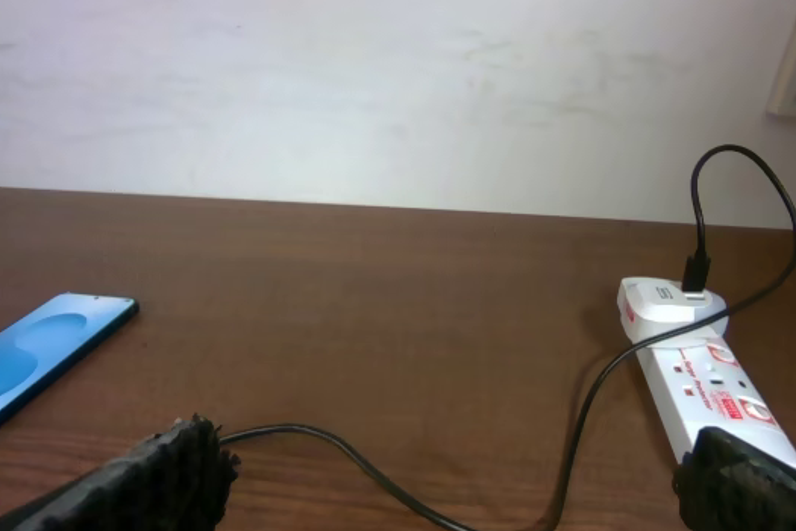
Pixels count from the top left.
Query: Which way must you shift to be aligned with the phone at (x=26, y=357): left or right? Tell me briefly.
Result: To bring the tool in line with the phone at (x=26, y=357), nudge it left.
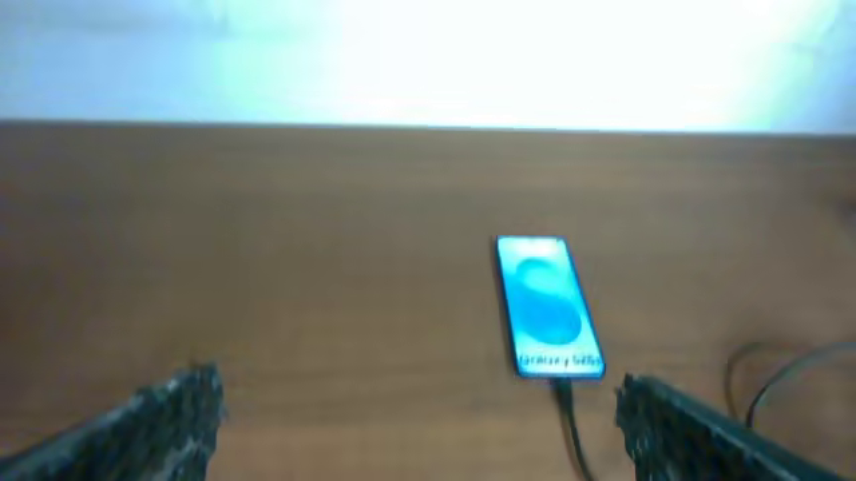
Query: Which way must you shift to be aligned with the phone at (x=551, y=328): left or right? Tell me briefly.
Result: To bring the tool in line with the phone at (x=551, y=328), nudge it right.
